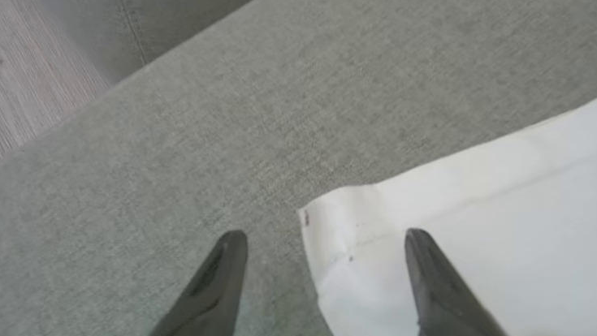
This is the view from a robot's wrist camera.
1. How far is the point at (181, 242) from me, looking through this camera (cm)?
Around 12.3 centimeters.
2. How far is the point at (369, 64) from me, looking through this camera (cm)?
Around 14.2 centimeters.
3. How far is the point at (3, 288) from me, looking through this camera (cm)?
Around 12.5 centimeters.
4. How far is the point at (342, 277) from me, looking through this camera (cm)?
Around 11.1 centimeters.
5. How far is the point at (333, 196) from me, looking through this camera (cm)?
Around 12.2 centimeters.
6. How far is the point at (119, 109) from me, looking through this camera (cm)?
Around 15.3 centimeters.
